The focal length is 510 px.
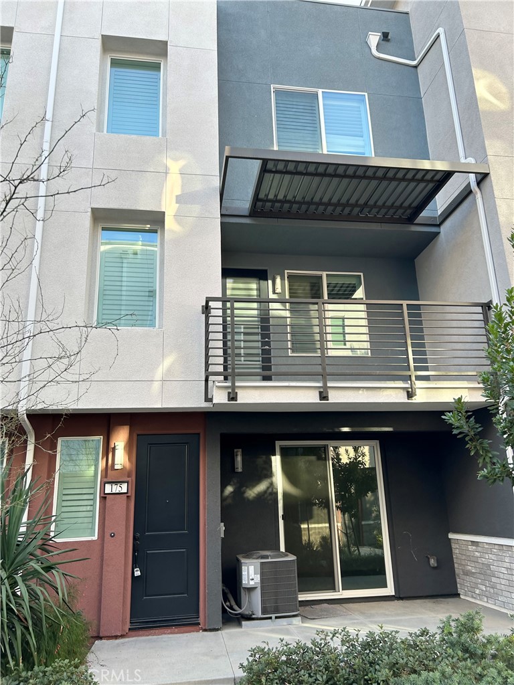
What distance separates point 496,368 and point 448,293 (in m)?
4.10

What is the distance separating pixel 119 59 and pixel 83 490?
631 centimetres

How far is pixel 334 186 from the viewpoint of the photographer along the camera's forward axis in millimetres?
7188

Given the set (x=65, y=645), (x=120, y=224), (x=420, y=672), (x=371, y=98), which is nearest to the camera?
(x=420, y=672)

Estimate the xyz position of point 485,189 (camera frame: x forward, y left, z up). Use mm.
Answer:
(6996, -3162, 2116)

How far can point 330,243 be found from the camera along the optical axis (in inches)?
318

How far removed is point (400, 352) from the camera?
8109 millimetres

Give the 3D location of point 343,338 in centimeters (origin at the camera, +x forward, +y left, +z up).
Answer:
(811, -138, 6)

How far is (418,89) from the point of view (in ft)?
29.1

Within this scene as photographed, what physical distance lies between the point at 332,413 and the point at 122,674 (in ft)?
13.0

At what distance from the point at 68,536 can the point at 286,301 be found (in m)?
3.99

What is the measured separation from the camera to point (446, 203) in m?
7.85

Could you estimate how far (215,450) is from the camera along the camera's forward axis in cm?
662

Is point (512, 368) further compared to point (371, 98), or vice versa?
point (371, 98)

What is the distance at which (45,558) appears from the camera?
448 cm

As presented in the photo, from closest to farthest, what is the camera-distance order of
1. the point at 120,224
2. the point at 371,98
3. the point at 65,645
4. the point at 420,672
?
the point at 420,672 → the point at 65,645 → the point at 120,224 → the point at 371,98

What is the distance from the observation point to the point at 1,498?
4.29 metres

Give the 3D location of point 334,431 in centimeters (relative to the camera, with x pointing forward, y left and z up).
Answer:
(714, -110, -125)

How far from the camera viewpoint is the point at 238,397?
240 inches

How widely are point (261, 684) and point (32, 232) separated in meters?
5.61

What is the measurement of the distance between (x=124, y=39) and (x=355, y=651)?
325 inches

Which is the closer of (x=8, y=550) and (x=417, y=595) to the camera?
(x=8, y=550)

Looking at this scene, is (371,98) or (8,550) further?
(371,98)
